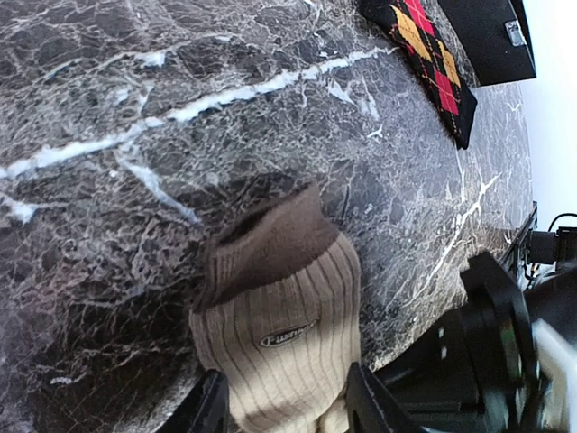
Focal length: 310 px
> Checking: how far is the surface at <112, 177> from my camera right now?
9.3 cm.
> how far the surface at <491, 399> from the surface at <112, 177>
17.5 cm.
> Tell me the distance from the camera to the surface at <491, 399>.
9.6 cm.
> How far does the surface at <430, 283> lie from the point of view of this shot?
22.3 cm.
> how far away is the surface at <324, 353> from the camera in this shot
13.5 cm.
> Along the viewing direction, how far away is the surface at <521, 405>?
9.1 cm.
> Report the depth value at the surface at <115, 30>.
8.8 cm.
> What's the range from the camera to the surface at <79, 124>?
8.5 cm.
